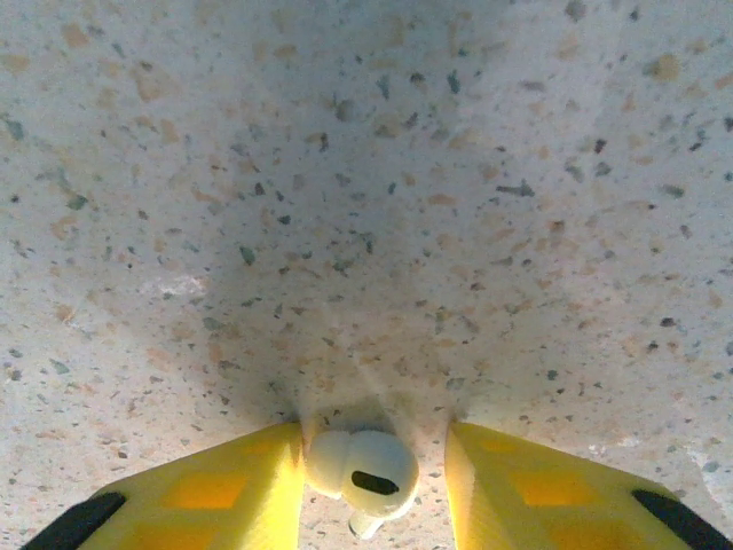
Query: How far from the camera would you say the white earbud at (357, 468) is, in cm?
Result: About 8.4 cm from the camera.
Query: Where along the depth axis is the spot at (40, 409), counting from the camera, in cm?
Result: It's about 9.0 cm away.
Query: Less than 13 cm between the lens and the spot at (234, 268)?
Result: Yep.
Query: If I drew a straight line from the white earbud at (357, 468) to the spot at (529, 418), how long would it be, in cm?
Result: About 3.5 cm, straight-line.
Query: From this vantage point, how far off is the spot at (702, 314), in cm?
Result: I'd estimate 7.5 cm.
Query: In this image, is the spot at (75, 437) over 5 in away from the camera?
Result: Nope.
